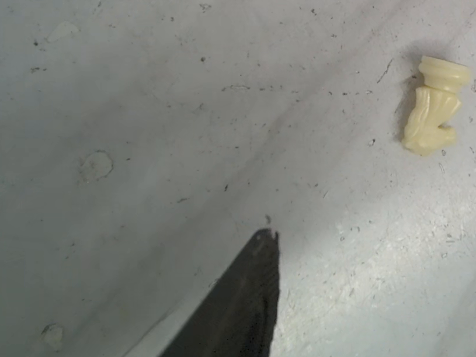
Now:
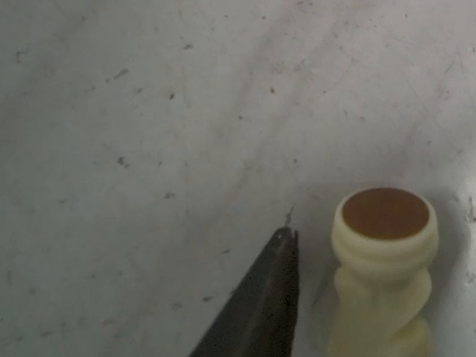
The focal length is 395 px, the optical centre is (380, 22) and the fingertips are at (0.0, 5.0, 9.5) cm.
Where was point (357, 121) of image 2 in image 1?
[427, 25]
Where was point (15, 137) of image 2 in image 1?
out of view
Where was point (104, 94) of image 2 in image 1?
out of view
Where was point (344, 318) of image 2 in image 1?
[416, 112]
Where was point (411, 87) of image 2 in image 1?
[454, 17]
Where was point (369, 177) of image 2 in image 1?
[430, 54]
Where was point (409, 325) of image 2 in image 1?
[445, 125]
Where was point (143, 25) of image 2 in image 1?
out of view
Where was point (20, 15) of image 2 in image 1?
out of view
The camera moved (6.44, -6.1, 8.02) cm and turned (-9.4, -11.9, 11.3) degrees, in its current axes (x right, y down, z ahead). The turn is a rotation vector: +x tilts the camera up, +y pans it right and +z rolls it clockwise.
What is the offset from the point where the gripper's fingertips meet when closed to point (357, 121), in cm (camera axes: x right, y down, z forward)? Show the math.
Same point in image 1: (427, 25)
Lens distortion: small
With the camera's turn undone = (427, 25) rotated by (9.4, 11.9, -11.3) degrees = (508, -60)
Shift in y = -60 − 121 = -181 px
Pixels from centre = -60 − 22 = -82 px
Depth = (focal length × move down − pixels from centre × move ahead) / shift = (395 × (-6.1) − (-82) × 8.02) / (-181) = (-2409.5 − (-657.64)) / (-181) = -1751.86 / (-181) = 9.7 cm
Right of the camera = (x − centre x) × depth / focal length = (357 − 380) × 9.7 / 395 = -0.6 cm
Down from the camera = (y − centre y) × depth / focal length = (121 − 22) × 9.7 / 395 = 2.4 cm
From the fingertips = (right, down, depth) − fingertips = (-0.6, 2.4, 9.7) − (0.0, 5.0, 9.5) = (-0.6, -2.6, 0.2) cm
Between the fingers? no
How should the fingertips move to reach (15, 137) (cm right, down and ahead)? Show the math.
Same point in image 1: out of view, so can't triangulate
Depth ≈ 9.0 cm
Right of the camera ≈ -8.4 cm
Down from the camera ≈ 2.4 cm
From the fingertips = (right, down, depth) − fingertips = (-8.4, 2.4, 9.0) − (0.0, 5.0, 9.5) = (-8.4, -2.6, -0.5) cm
Between the fingers? no
